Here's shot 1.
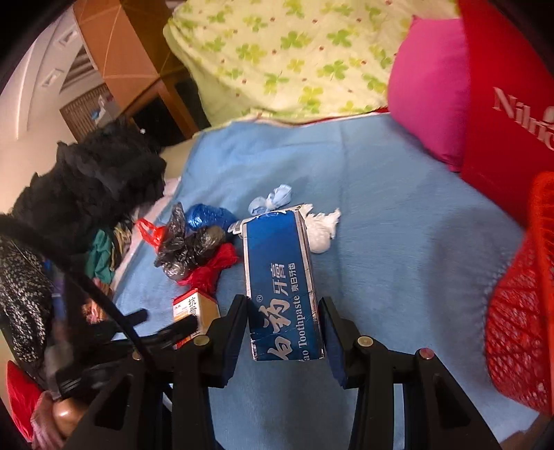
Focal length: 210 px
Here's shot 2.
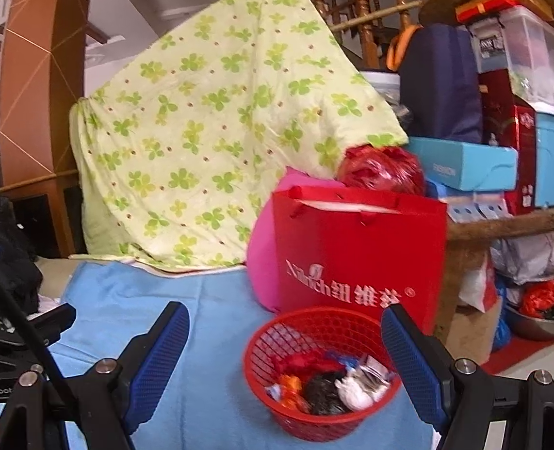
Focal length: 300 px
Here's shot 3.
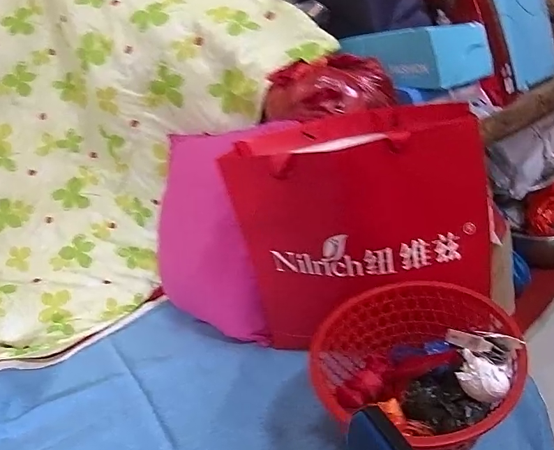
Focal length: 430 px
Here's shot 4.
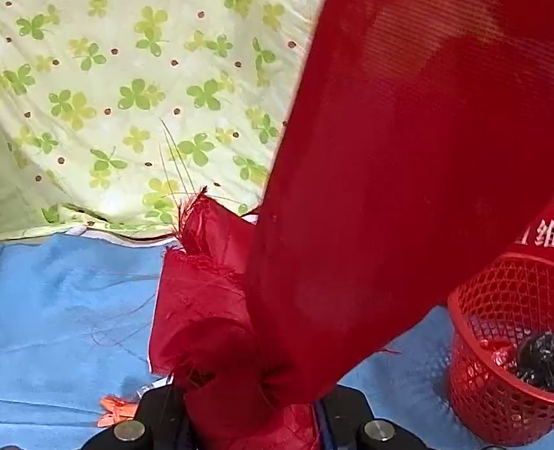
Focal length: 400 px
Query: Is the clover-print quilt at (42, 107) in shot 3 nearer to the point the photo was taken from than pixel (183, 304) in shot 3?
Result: no
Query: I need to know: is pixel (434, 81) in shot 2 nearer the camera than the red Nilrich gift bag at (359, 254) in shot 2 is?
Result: no
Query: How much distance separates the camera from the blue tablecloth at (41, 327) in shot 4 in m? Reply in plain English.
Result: Estimated at 0.608 meters.
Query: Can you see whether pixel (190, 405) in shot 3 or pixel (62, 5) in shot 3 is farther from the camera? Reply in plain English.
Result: Probably pixel (62, 5) in shot 3.
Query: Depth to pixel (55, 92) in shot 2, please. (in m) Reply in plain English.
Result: Estimated at 0.992 meters.
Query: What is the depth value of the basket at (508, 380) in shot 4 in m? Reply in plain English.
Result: Around 0.287 meters.
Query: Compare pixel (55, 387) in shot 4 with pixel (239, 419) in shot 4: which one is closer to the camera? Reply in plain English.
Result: Pixel (239, 419) in shot 4 is closer to the camera.
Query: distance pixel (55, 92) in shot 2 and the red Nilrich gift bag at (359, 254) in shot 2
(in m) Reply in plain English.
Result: I get 1.436 meters.
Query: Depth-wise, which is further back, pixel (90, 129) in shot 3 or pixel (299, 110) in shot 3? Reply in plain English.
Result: Pixel (90, 129) in shot 3, by depth.
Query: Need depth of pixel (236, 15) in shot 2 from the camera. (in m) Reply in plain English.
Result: 1.165 meters or so.
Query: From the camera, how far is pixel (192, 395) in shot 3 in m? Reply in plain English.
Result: It's 0.624 meters away.
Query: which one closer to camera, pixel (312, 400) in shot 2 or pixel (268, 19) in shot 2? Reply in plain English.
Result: Pretty sure it's pixel (312, 400) in shot 2.
